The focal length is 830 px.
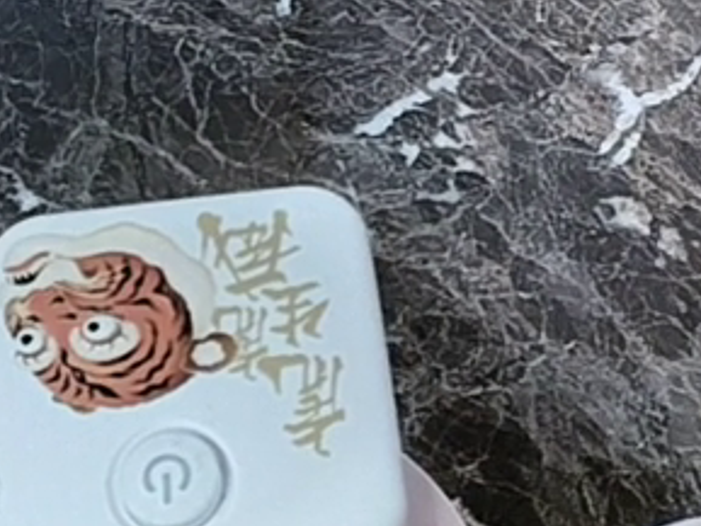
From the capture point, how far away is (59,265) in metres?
0.111

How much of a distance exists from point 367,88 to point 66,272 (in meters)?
0.152

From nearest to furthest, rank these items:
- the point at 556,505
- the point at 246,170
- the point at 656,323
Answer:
the point at 556,505 → the point at 656,323 → the point at 246,170

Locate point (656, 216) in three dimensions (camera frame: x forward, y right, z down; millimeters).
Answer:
(225, 87, -13)

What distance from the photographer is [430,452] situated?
191 millimetres

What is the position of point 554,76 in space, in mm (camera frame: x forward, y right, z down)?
(251, 64, -57)

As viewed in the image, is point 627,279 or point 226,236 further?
point 627,279

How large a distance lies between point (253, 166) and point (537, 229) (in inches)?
3.15

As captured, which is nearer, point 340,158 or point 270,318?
point 270,318

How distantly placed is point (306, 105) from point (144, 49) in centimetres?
5.8

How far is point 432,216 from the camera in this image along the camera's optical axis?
0.223 metres

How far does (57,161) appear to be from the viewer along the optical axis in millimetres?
230

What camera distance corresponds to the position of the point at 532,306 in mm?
210

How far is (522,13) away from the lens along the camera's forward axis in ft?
0.867

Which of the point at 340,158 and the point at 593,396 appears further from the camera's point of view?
the point at 340,158

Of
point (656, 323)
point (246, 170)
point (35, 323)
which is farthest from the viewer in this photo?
point (246, 170)

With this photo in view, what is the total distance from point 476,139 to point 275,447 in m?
0.157

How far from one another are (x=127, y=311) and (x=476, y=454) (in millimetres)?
109

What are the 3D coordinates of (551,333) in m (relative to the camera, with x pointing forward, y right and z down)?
(0.206, 0.051, 0.017)

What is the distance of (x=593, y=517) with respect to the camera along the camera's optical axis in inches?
7.22

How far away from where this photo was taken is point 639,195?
0.751 ft

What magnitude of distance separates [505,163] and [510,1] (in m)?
0.069

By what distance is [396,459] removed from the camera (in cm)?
10.0
